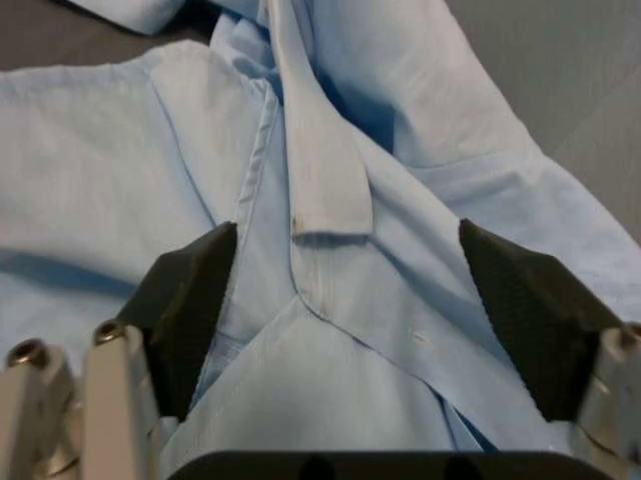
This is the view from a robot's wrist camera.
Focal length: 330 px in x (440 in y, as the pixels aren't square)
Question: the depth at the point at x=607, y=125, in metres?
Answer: ~0.408 m

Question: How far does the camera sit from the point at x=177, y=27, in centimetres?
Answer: ~25.3 cm

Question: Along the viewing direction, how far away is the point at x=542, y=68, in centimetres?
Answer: ~42.6 cm

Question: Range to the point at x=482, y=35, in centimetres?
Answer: ~43.0 cm

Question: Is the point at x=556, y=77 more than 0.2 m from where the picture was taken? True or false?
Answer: true

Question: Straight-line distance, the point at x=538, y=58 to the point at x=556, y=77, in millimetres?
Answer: ~32 mm

